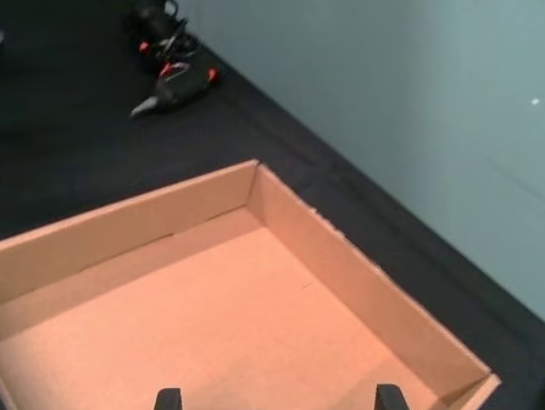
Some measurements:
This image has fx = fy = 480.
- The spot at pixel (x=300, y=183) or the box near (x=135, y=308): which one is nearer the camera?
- Looks like the box near (x=135, y=308).
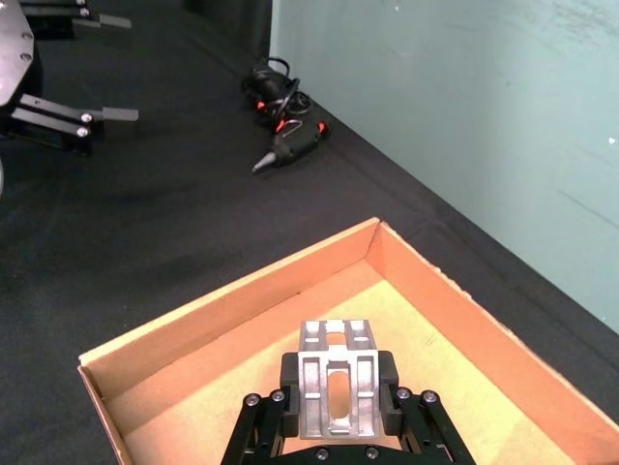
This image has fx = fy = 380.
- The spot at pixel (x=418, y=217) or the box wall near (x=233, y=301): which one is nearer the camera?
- Looks like the box wall near (x=233, y=301).
